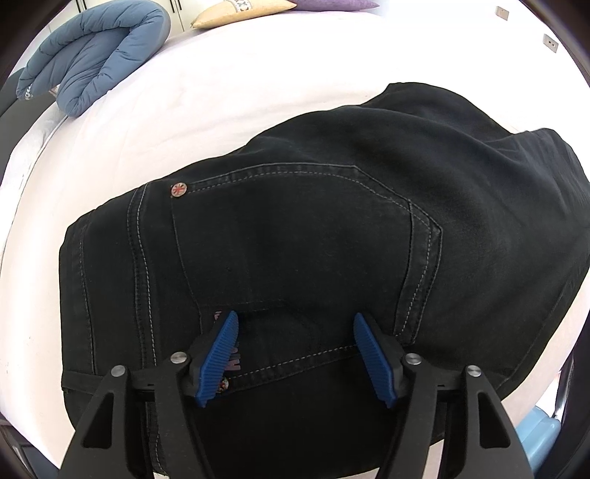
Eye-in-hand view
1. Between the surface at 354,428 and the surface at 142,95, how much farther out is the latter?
0.184m
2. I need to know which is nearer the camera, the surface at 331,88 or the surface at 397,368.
the surface at 397,368
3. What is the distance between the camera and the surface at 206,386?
0.063m
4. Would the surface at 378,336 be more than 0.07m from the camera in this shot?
yes
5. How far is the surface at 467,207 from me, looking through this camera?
0.114m
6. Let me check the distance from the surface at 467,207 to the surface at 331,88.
0.197m
